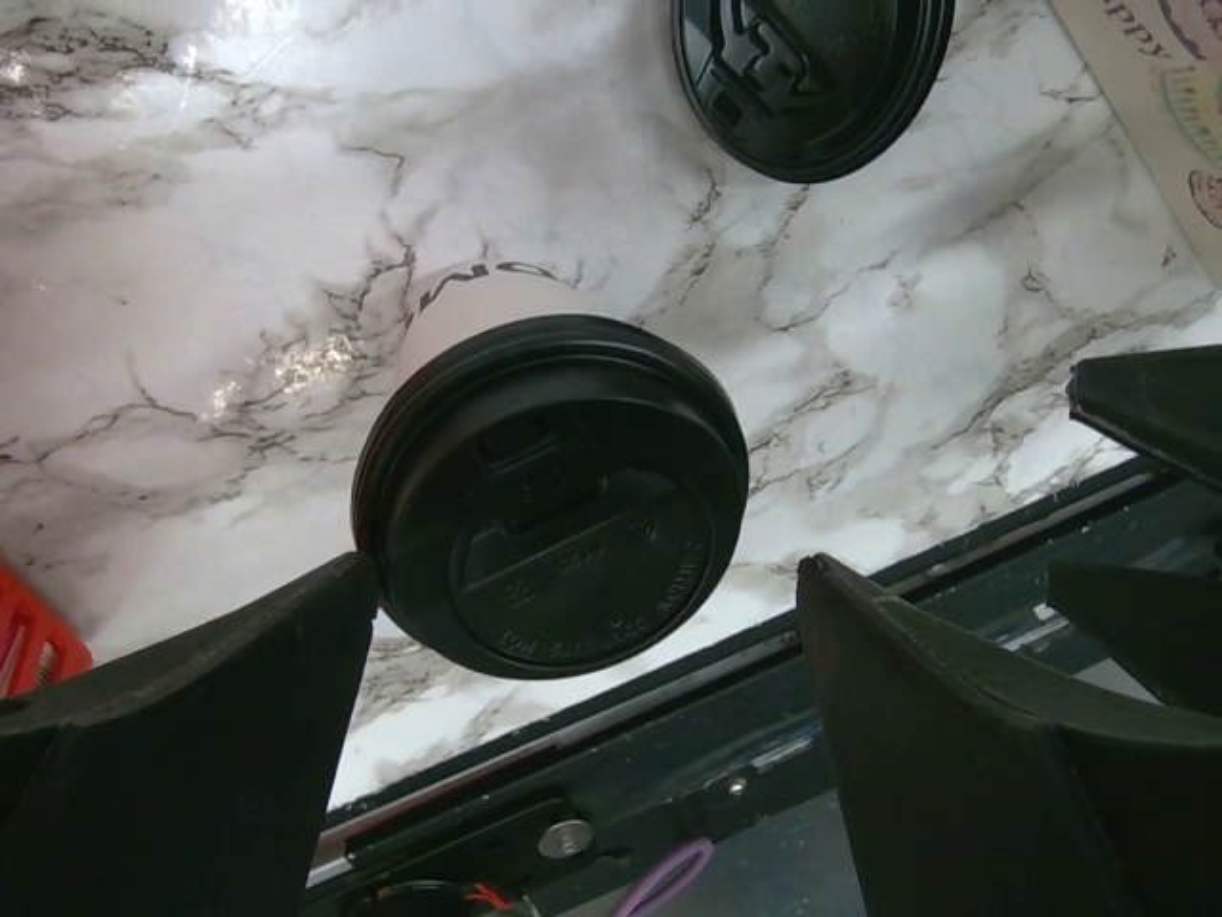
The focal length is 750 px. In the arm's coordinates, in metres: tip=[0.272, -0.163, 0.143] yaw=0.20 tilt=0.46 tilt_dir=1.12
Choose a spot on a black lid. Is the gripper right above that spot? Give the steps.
Black lid: pixel (548, 495)
Going straight down, the gripper lands at: (572, 534)
Offset right in the image: about -0.005 m
Offset up in the image: about 0.011 m
Image right, in the arm's axes = (cos(yaw), sin(yaw)) = (cos(0.20), sin(0.20)) = (0.980, 0.199)
Image up, in the arm's axes = (-sin(yaw), cos(yaw)) = (-0.199, 0.980)
Move = offset right * image right + offset up * image up = -0.005 * (0.980, 0.199) + 0.011 * (-0.199, 0.980) = (-0.007, 0.010) m
New position = tip + move = (0.272, -0.163) + (-0.007, 0.010) = (0.265, -0.153) m
Distance to move = sqrt((-0.007)^2 + 0.010^2) = 0.012 m
Lined up (within 0.02 m)? 0.012 < 0.02, so yes
